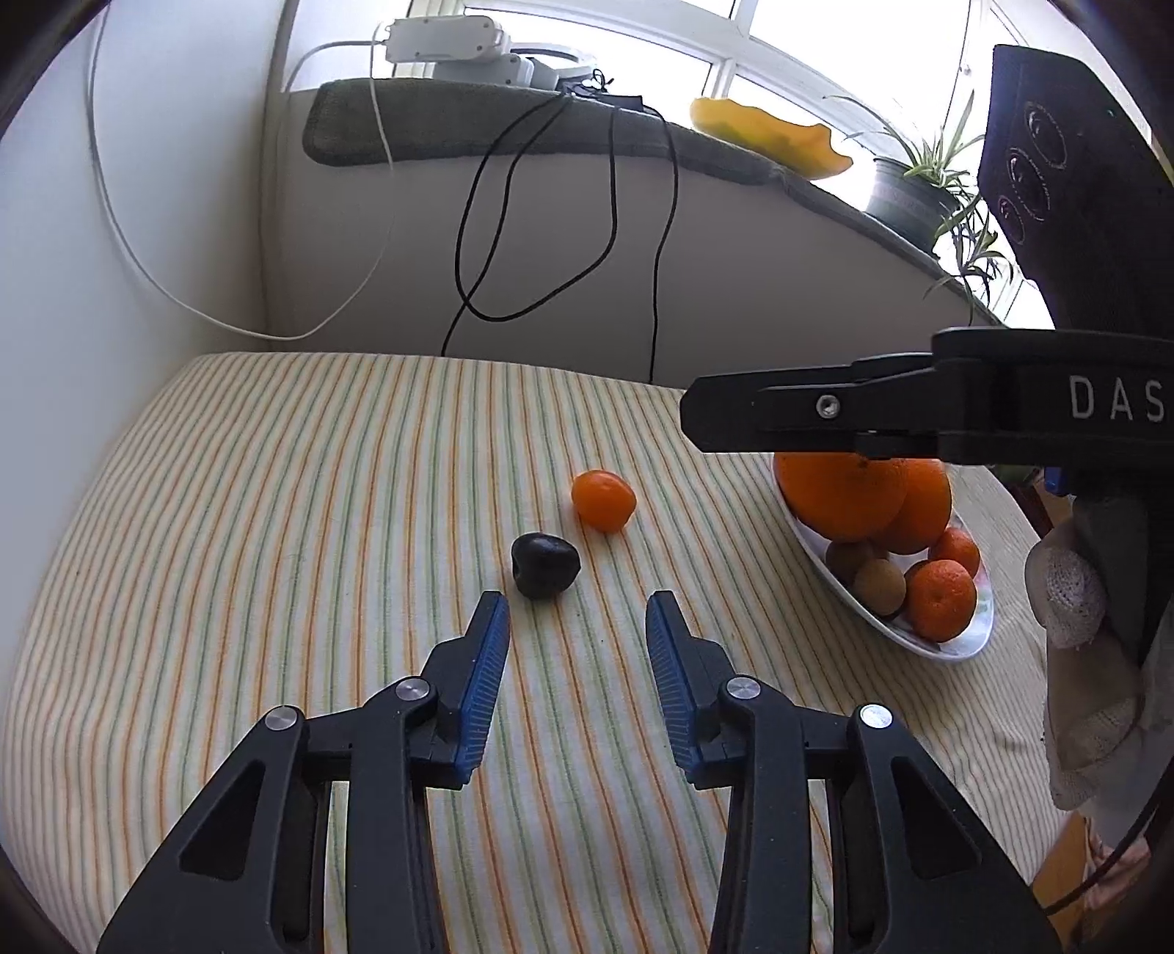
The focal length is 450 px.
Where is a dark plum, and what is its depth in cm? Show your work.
Location: (545, 566)
Edge pixels: (511, 568), (580, 564)
Span in pixels = sqrt((580 - 511)^2 + (568 - 564)^2) = 69 px
Real span: about 2.6 cm
Distance = focal length * real span / span in pixels = 450 * 2.6 / 69 = 17.0 cm
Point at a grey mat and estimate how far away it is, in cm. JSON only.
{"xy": [478, 125], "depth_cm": 27.3}
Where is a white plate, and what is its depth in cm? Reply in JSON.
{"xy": [947, 650], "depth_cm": 15.5}
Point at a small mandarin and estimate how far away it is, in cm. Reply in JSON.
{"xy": [604, 501], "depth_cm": 19.1}
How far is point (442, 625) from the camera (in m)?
0.152
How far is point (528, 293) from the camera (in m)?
0.381
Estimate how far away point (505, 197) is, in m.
0.310
